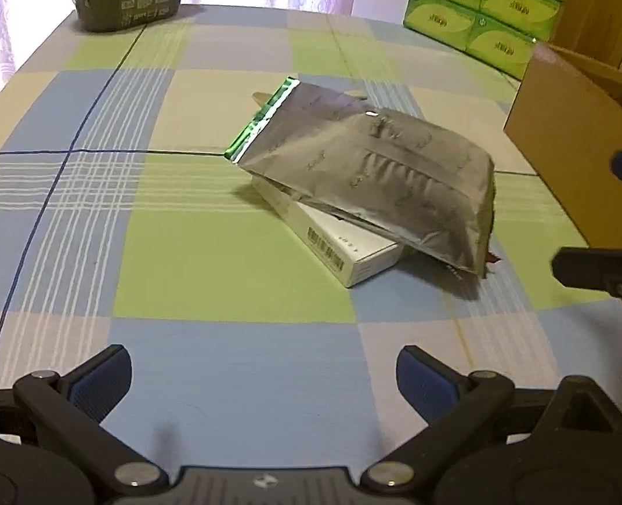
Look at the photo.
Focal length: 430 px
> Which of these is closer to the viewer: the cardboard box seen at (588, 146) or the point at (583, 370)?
point at (583, 370)
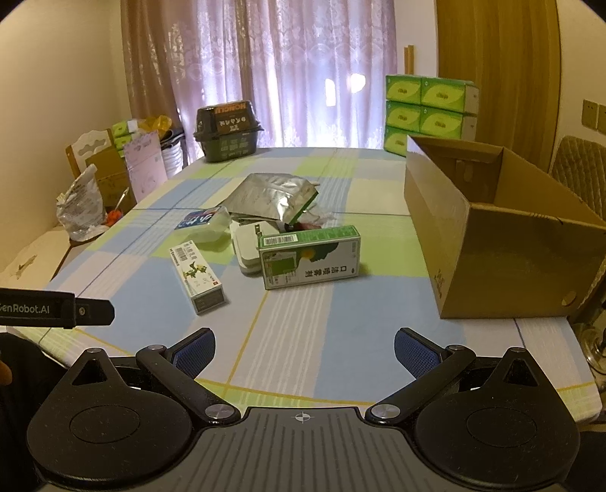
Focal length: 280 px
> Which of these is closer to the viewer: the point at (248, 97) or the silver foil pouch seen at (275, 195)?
silver foil pouch seen at (275, 195)
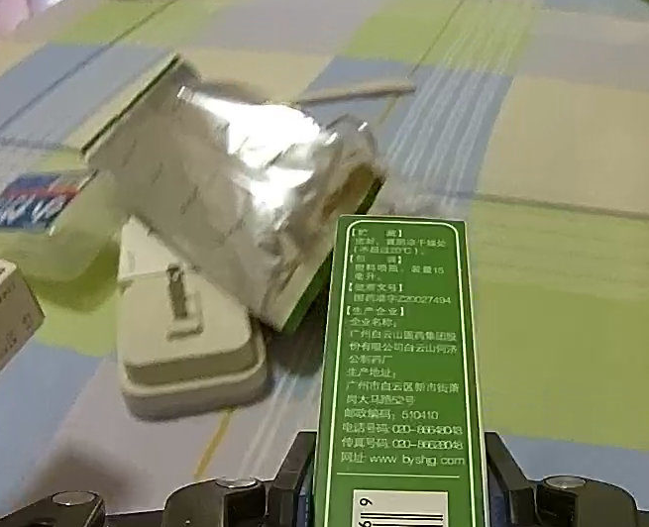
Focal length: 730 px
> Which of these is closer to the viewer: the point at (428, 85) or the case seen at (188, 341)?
case seen at (188, 341)
